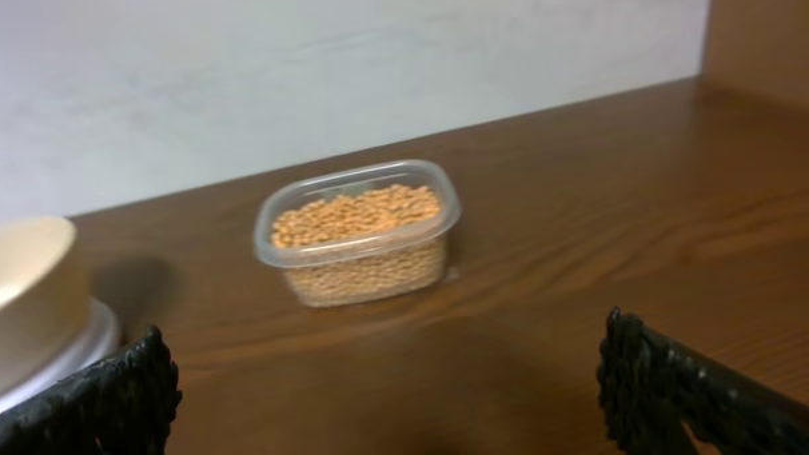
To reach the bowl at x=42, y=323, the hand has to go left.
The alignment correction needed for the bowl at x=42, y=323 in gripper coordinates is 22.6 cm to the left and 11.6 cm down.
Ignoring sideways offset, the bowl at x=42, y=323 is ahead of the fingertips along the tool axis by 15.7 cm.
